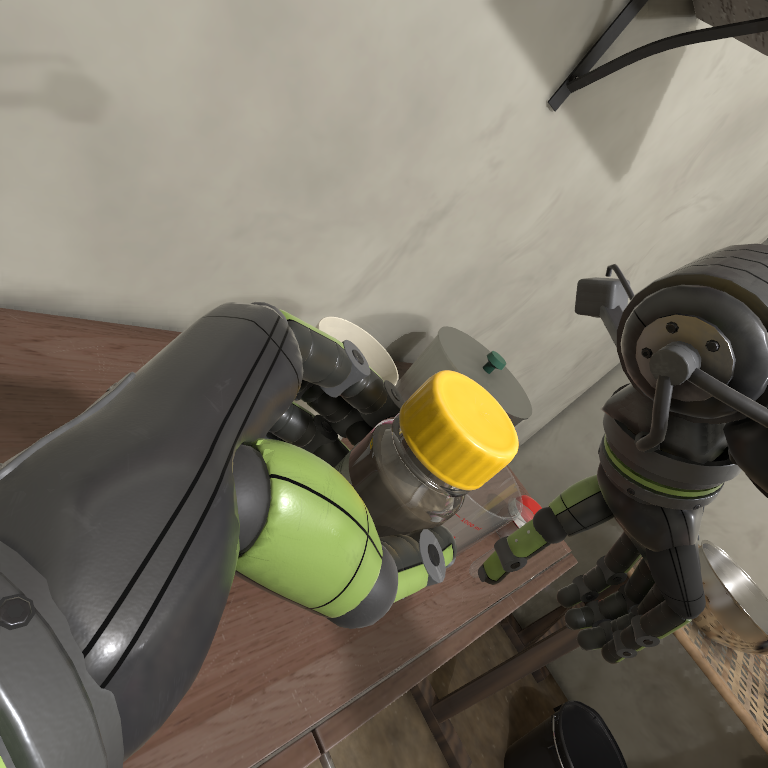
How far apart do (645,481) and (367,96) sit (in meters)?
0.433

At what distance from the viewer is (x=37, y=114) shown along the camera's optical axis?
360 millimetres

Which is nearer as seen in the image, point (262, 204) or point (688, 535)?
point (688, 535)

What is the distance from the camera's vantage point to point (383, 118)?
20.19 inches

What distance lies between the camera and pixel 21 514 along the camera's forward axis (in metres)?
0.069

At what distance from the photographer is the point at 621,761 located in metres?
1.467

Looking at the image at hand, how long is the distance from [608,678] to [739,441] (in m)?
2.042

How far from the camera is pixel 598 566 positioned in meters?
0.370

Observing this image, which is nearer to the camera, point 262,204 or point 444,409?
point 444,409

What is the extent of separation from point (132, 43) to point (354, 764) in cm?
148.3

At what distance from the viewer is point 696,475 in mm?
225

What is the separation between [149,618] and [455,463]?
0.335 feet

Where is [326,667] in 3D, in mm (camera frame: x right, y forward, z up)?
(-48, 412, -236)

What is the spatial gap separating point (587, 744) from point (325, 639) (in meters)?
1.577

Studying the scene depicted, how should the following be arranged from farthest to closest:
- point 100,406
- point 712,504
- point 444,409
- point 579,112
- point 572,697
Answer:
point 572,697
point 712,504
point 579,112
point 444,409
point 100,406

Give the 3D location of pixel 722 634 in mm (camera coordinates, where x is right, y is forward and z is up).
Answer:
(730, 1068, -540)

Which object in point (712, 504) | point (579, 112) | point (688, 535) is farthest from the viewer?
point (712, 504)

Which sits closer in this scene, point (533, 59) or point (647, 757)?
point (533, 59)

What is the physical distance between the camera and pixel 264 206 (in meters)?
0.521

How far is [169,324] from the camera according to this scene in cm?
57.8

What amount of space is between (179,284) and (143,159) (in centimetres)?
14.6

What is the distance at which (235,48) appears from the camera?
0.393 m

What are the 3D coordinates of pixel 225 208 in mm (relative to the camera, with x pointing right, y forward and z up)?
(-160, 499, 177)
